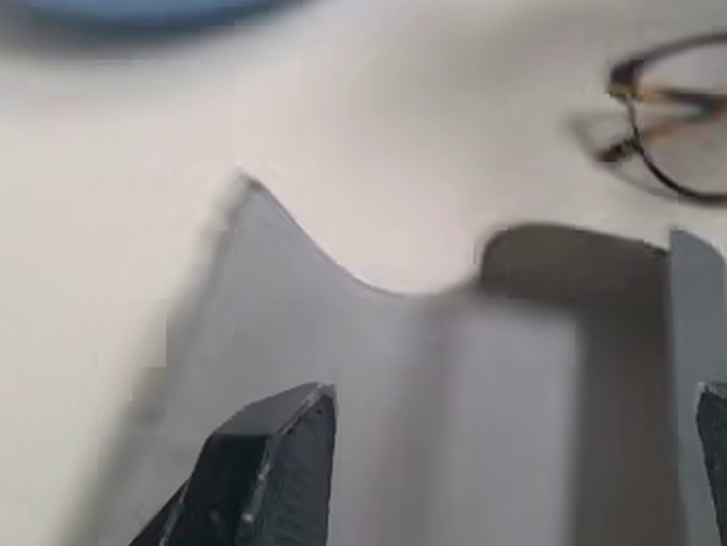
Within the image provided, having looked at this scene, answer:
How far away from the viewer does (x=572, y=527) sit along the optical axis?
168 mm

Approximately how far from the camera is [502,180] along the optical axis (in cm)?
24.1

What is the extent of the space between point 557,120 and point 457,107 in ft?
0.103

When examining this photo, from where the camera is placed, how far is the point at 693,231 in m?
0.221

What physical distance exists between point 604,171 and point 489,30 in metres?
0.079

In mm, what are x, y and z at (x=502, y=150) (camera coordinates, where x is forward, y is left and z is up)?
(249, -41, 36)

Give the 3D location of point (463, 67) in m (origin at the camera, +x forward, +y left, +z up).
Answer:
(0.278, -0.033, 0.067)

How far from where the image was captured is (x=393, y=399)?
0.194 meters

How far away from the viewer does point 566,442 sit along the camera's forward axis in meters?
0.181

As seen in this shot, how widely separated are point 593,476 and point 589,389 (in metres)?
0.023

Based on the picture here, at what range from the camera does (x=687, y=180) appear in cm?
23.3

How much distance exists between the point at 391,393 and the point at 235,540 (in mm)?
130

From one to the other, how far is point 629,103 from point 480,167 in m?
0.054

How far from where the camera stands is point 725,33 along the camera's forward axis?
27.6 centimetres

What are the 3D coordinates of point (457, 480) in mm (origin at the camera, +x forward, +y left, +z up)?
(179, -20, -45)

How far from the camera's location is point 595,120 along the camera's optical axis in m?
0.254

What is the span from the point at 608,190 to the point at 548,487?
95 millimetres

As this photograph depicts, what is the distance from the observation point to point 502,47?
283mm
